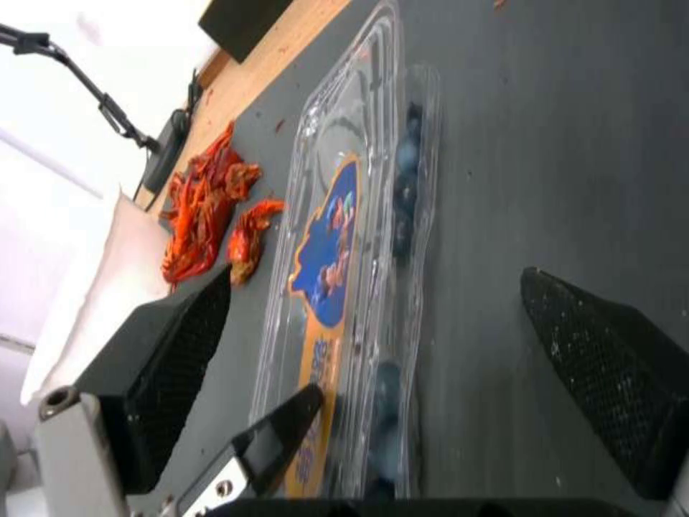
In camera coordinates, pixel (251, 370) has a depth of 266 millimeters.
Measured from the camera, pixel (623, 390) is 76 millimeters away.
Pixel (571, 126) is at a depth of 154 millimeters.
